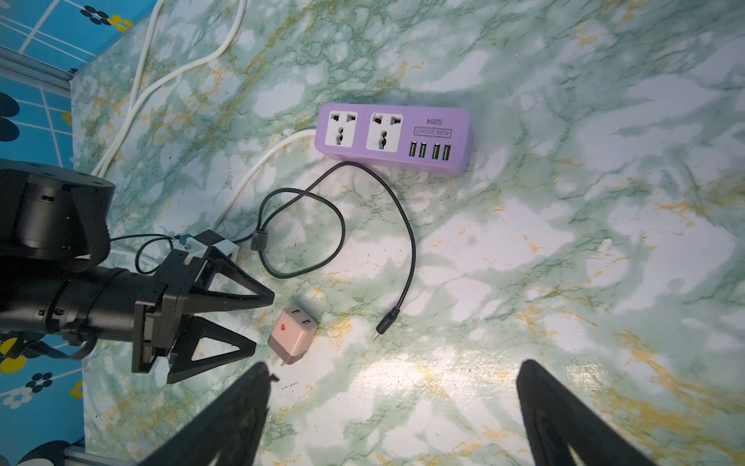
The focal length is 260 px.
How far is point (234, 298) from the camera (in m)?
0.246
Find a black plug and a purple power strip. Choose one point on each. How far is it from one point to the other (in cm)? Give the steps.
Black plug: at (391, 316), depth ≈ 25.5 cm
Purple power strip: at (409, 138), depth ≈ 23.3 cm
Gap in the image plane ≈ 15.6 cm
Depth gap = 25.5 - 23.3 = 2.2 cm
Distance = √(gap in the image plane² + depth gap²) = √(15.6² + 2.2²) = 15.8 cm
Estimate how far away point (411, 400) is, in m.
0.255
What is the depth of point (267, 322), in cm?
32.5
